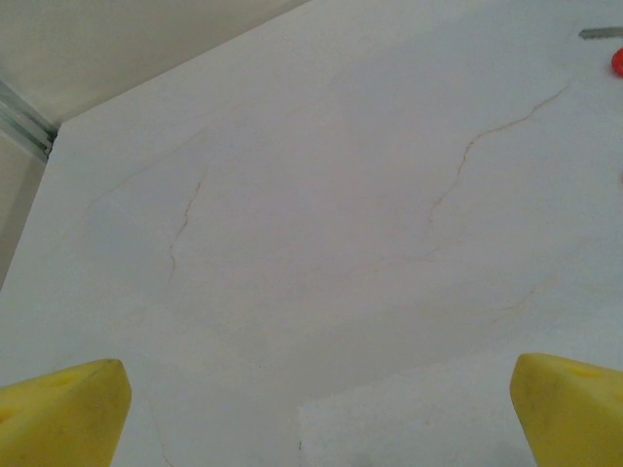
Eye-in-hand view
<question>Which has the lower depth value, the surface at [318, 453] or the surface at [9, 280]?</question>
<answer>the surface at [318, 453]</answer>
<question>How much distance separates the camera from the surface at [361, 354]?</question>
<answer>19 centimetres</answer>
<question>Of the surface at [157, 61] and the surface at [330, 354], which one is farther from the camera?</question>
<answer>the surface at [157, 61]</answer>
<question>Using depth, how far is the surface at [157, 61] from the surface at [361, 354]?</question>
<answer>46 centimetres</answer>
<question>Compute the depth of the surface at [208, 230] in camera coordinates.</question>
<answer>28 centimetres</answer>
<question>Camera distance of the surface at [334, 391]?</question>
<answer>19 centimetres</answer>
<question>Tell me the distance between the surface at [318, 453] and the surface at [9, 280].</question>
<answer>33 centimetres</answer>
